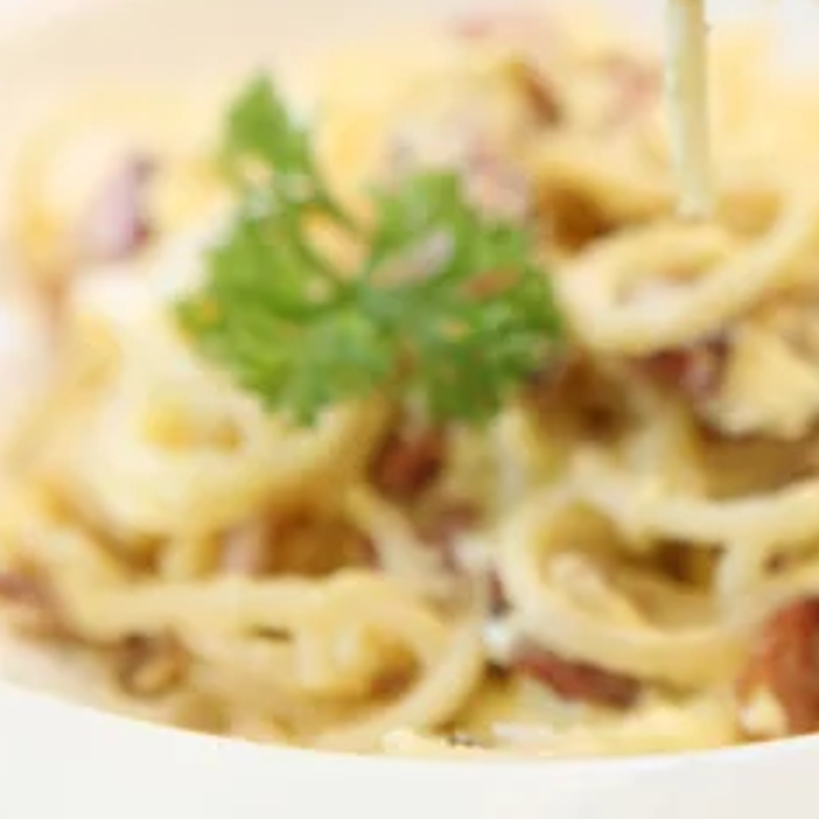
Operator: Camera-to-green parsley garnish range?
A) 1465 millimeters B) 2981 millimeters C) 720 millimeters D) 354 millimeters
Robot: D) 354 millimeters
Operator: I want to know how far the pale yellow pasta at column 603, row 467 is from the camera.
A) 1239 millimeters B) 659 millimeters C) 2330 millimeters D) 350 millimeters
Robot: D) 350 millimeters
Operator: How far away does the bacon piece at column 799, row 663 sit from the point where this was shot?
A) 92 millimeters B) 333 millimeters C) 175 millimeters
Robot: B) 333 millimeters
